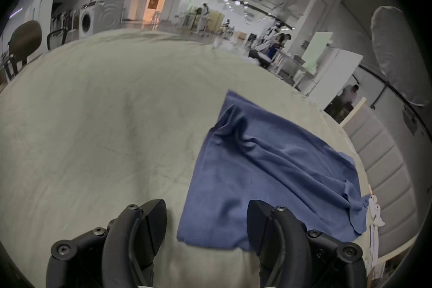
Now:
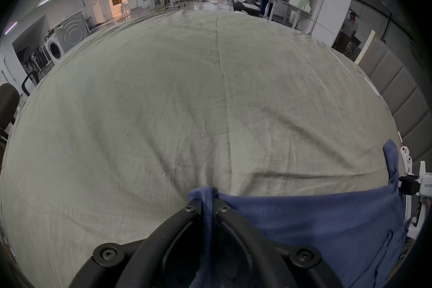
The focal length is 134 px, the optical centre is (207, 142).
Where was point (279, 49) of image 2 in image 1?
[282, 103]
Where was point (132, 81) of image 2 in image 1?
[187, 87]
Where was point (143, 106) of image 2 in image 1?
[199, 107]
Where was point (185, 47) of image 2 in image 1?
[222, 80]
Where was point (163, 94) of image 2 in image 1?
[212, 105]
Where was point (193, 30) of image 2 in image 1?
[226, 68]
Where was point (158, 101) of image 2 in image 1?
[209, 108]
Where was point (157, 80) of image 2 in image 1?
[207, 95]
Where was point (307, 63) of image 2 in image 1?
[299, 117]
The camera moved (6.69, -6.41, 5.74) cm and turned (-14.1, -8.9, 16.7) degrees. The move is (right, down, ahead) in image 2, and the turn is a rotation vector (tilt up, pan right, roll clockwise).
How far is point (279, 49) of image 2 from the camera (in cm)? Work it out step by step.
In image 1: (282, 103)
Lens distortion: too large to triangulate
Depth ≈ 24.0 cm
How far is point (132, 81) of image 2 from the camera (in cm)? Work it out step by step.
In image 1: (187, 87)
Lens distortion: too large to triangulate
Depth ≈ 15.9 cm
